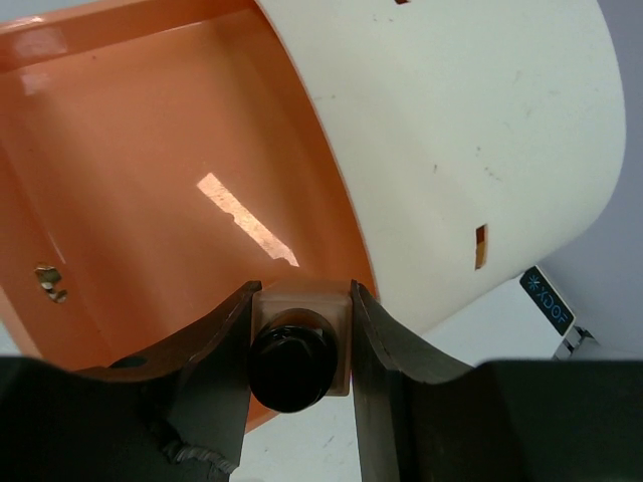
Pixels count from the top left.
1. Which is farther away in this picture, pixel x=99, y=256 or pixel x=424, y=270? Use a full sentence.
Between pixel x=99, y=256 and pixel x=424, y=270, the greater distance from the camera belongs to pixel x=99, y=256.
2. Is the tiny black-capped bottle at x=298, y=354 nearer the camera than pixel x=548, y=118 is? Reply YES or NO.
YES
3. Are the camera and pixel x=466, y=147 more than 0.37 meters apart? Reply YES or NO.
NO
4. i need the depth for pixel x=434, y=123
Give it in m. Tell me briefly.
The camera's distance to pixel x=434, y=123 comes out to 0.148 meters.
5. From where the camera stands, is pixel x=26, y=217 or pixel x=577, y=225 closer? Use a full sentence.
Comparing pixel x=26, y=217 with pixel x=577, y=225, the nearer to the camera is pixel x=26, y=217.
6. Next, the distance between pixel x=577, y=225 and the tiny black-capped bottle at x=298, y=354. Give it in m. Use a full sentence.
Measured point to point, pixel x=577, y=225 and the tiny black-capped bottle at x=298, y=354 are 0.187 meters apart.
